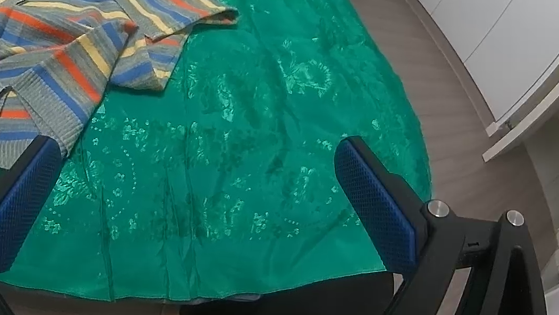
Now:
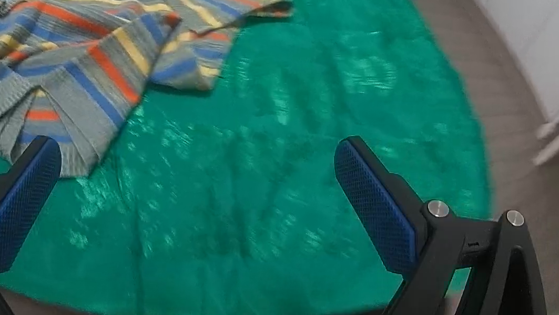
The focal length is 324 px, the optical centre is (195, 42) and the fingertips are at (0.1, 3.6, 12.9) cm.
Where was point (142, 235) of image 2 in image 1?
[109, 221]
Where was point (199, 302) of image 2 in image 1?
[163, 281]
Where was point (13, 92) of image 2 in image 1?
out of view
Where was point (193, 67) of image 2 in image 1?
[149, 70]
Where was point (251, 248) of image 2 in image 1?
[205, 230]
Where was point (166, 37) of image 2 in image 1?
[125, 43]
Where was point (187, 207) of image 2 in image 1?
[147, 194]
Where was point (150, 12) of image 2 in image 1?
[109, 20]
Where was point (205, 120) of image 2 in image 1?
[159, 117]
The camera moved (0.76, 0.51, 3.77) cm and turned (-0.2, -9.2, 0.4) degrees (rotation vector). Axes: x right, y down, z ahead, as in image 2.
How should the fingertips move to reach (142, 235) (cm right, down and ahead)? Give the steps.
In image 1: (109, 221)
Lens distortion: too large to triangulate
Depth ≈ 21.9 cm
Right of the camera ≈ -4.2 cm
Down from the camera ≈ 15.1 cm
From the fingertips = (right, down, depth) − fingertips = (-4.2, 15.1, 21.9) − (0.1, 3.6, 12.9) = (-4.3, 11.5, 9.0) cm
Is that point where the fingertips would close? no
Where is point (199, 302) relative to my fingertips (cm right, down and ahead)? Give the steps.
In image 1: (163, 281)
Lens distortion: too large to triangulate
Depth ≈ 19.4 cm
Right of the camera ≈ 0.3 cm
Down from the camera ≈ 20.4 cm
From the fingertips = (right, down, depth) − fingertips = (0.3, 20.4, 19.4) − (0.1, 3.6, 12.9) = (0.2, 16.8, 6.5) cm
Is that point where the fingertips would close? no
